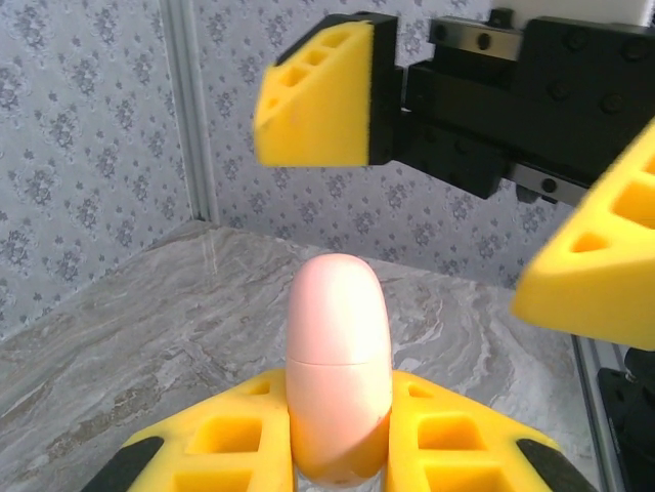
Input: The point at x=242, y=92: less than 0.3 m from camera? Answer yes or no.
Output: No.
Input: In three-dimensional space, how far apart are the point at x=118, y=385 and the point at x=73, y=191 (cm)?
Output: Approx. 31.7 cm.
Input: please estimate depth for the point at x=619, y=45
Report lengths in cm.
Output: Approx. 10.5 cm.
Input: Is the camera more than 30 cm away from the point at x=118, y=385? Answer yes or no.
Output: Yes.
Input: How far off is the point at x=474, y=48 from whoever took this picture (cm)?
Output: Approx. 14.0 cm.
